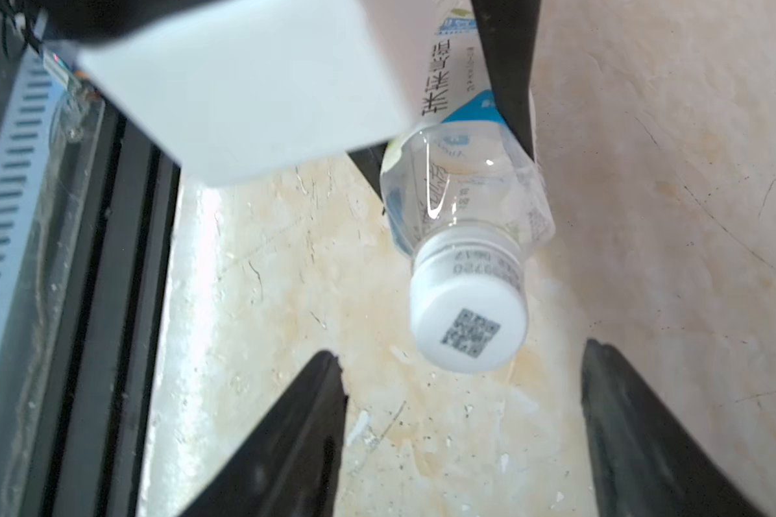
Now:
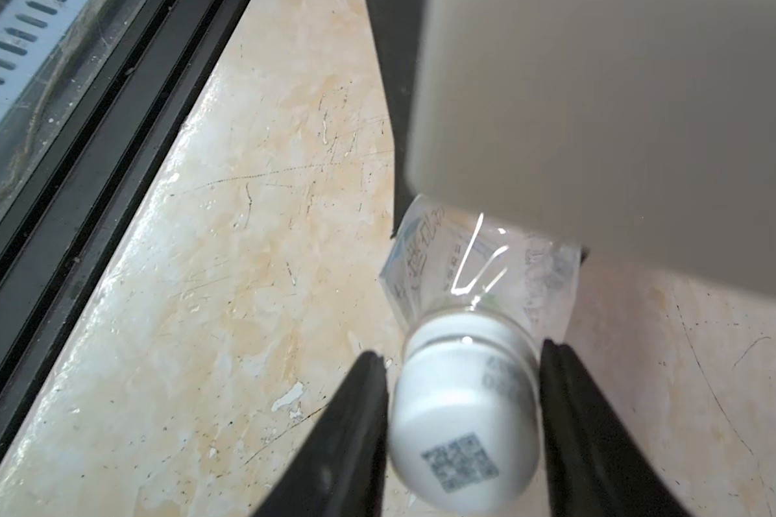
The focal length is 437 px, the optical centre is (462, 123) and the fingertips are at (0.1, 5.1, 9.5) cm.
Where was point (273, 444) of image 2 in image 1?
[360, 474]
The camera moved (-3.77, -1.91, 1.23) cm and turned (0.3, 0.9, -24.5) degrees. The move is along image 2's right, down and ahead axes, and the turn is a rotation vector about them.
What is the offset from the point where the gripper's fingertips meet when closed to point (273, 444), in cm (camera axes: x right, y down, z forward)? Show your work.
In image 1: (360, 474)
Lens distortion: small, but non-square pixels can throw off triangulation
Depth by eye: about 27.6 cm
Right of the camera: about -12.0 cm
Down from the camera: about 19.0 cm
From the fingertips = (right, down, depth) - fingertips = (-12.0, 19.0, 27.6) - (0.1, 5.1, 9.5) = (-12.1, 13.9, 18.1) cm
Between the fingers? no
